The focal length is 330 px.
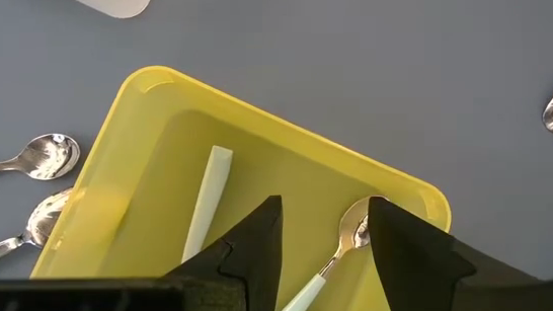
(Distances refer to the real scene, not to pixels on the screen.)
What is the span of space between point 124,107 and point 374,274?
0.621 ft

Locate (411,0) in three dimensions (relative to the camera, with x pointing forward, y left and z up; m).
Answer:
(0.241, -0.103, 0.118)

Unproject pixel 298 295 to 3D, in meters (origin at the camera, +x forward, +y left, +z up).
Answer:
(0.227, -0.015, -0.097)

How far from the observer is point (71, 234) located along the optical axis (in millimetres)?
176

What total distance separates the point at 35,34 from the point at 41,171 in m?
0.094

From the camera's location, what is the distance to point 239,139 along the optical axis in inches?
9.05

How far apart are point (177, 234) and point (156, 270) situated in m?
0.028

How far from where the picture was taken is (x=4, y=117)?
0.750ft

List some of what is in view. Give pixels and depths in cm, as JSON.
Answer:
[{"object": "pale-handled spoon", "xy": [340, 246], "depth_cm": 23.0}]

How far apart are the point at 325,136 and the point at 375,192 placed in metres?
0.054

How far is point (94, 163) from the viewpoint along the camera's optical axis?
0.168 meters

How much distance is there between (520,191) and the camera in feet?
0.781

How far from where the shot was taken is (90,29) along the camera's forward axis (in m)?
0.232

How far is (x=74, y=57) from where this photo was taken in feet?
0.759

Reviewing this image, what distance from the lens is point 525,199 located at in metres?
0.238
